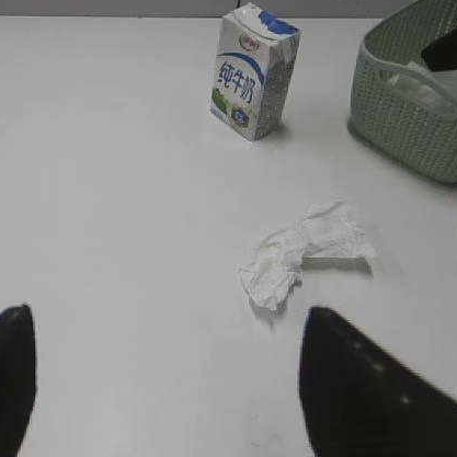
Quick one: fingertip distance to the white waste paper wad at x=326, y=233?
The gap is 0.334 m.
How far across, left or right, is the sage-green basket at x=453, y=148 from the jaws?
For the sage-green basket at x=453, y=148: 0.241 m to the right.
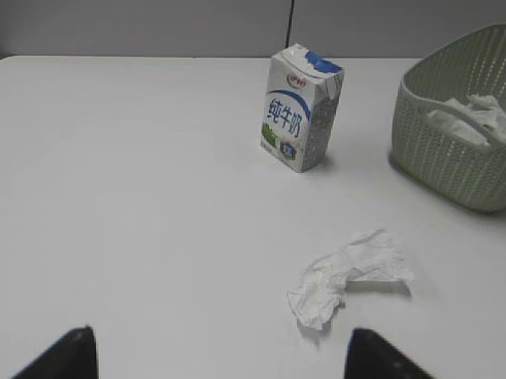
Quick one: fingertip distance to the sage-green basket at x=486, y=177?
The gap is 0.419 m.
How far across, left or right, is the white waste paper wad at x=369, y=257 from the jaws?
For the white waste paper wad at x=369, y=257: 0.131 m to the right.
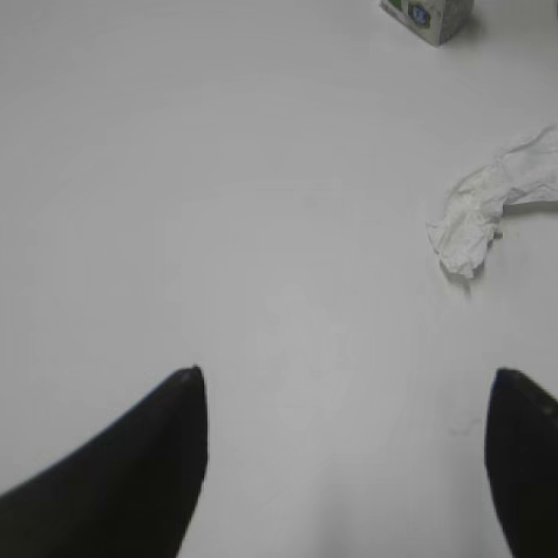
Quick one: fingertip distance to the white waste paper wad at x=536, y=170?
The gap is 0.291 m.
